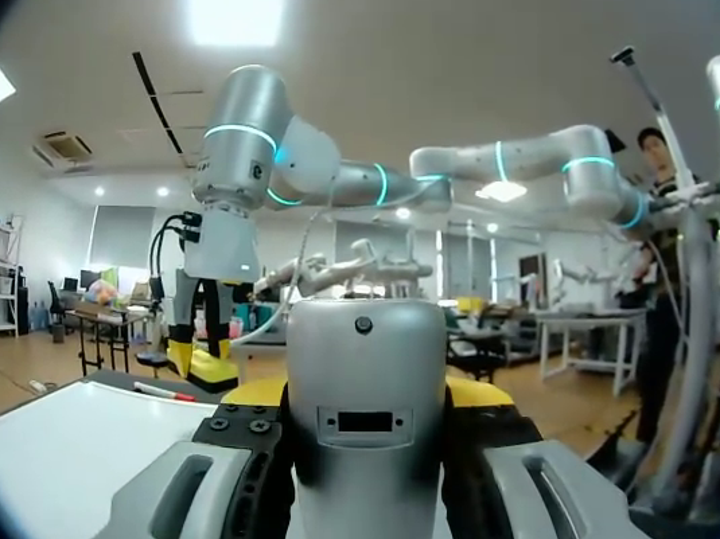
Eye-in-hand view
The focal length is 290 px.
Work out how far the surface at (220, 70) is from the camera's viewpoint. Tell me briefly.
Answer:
Somewhere near 1.67 metres.
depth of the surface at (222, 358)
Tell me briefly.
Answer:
Close to 0.34 metres.
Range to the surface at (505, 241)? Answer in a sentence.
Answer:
It's about 4.92 metres away.
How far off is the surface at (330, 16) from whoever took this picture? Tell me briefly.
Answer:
Approximately 1.29 metres.
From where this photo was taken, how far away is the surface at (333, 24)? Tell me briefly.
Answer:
1.36 metres or so.
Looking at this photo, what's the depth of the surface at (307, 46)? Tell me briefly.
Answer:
About 1.55 metres from the camera.
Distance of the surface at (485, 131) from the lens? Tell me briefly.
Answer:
About 2.51 metres from the camera.
